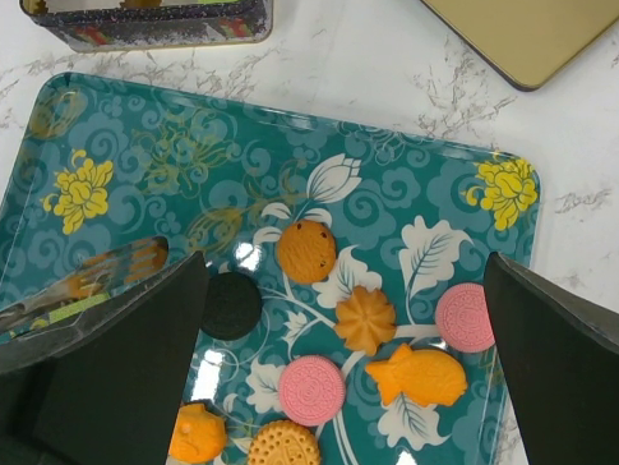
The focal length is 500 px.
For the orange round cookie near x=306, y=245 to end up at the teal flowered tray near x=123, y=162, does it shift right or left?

left

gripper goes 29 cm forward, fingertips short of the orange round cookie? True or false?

false

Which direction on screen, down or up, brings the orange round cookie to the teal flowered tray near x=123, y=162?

up

